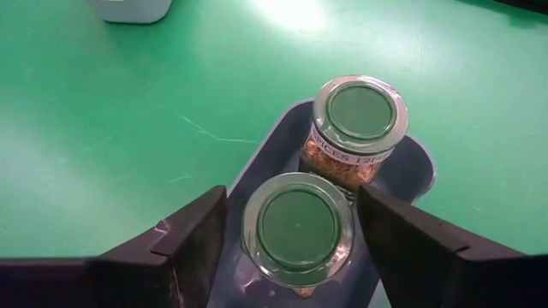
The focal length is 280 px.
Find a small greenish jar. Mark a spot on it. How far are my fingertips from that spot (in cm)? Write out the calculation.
Where the fingertips would meet: pixel (299, 199), depth ≈ 10.9 cm
Small greenish jar: pixel (297, 227), depth ≈ 11.4 cm
Forward = object depth - fingertip depth = 11.4 - 10.9 = 0.5 cm
Right of the fingertips ≈ 0.0 cm
Down from the fingertips ≈ 1.2 cm
Straight-line distance = √(forward² + right² + down²) = √(0.5² + 0.0² + 1.2²) = 1.3 cm
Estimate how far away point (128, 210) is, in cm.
23.6
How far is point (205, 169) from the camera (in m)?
0.248
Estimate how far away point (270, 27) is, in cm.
32.3
